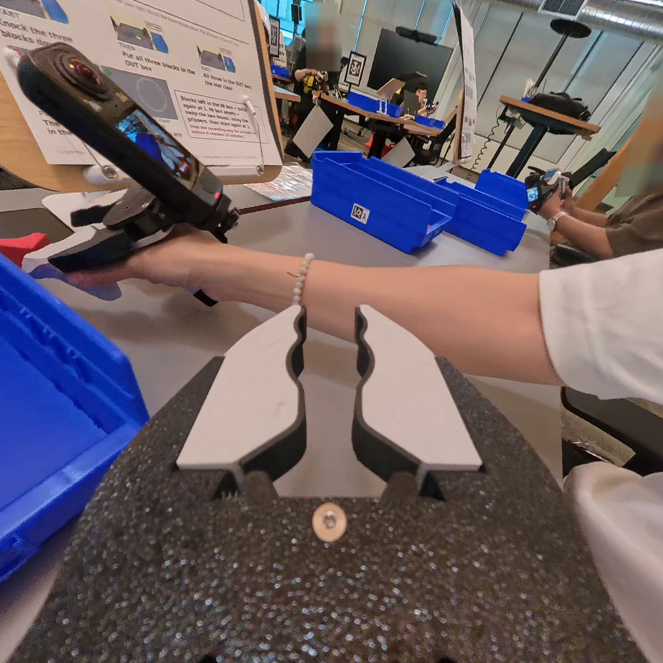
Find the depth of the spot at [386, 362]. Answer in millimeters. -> Close to 90 millimeters.
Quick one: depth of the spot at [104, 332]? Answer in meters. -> 0.264 meters from the camera.
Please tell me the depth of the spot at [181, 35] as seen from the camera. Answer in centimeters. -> Somewhere near 31.4 centimeters.
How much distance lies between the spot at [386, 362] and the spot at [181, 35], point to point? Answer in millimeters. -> approx 452 millimeters
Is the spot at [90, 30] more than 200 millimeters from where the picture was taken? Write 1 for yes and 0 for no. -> 1
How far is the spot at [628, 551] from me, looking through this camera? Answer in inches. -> 9.0 inches.
